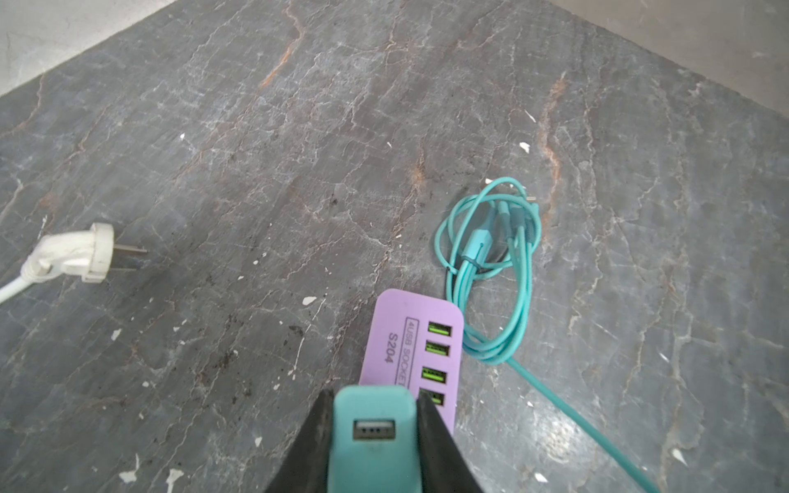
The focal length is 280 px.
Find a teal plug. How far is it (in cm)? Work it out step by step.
Location: (374, 457)
Edge pixels: (332, 439), (417, 439)
Span in the image = 417 − 332 = 85 px
Real span ≈ 2.4 cm
Distance from the camera = focal length × real span / span in the image = 280 × 2.4 / 85 = 7.9 cm
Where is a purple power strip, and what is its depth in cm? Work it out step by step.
Location: (417, 324)
Edge pixels: (366, 348), (459, 368)
Span in the image = √((459 − 366)² + (368 − 348)²) = 95 px
Real span ≈ 4.9 cm
Distance from the camera = focal length × real span / span in the image = 280 × 4.9 / 95 = 14.4 cm
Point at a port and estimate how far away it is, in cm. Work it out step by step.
Location: (368, 428)
Edge pixels: (353, 430), (395, 430)
Span in the image = 395 − 353 = 42 px
Real span ≈ 1.2 cm
Distance from the camera = focal length × real span / span in the image = 280 × 1.2 / 42 = 8.0 cm
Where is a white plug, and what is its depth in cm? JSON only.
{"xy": [78, 252], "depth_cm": 15.8}
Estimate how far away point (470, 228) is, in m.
0.20
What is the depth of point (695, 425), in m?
0.16
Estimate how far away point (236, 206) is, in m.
0.21
